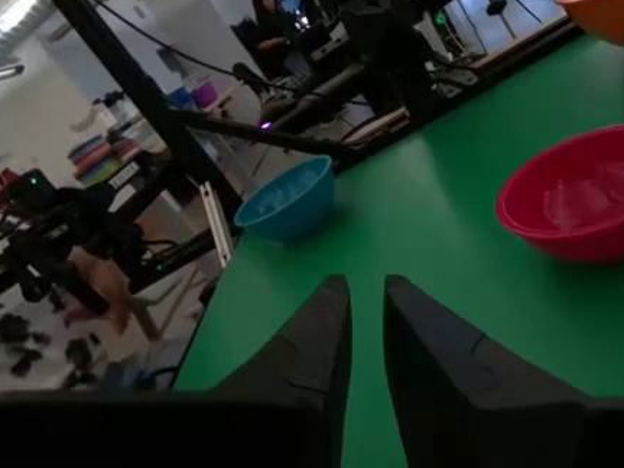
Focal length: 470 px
Tell the distance of the fingers tips to the bowl at 592,201. Answer in mm. Tell me briefly.

About 285 millimetres from the bowl at 592,201.

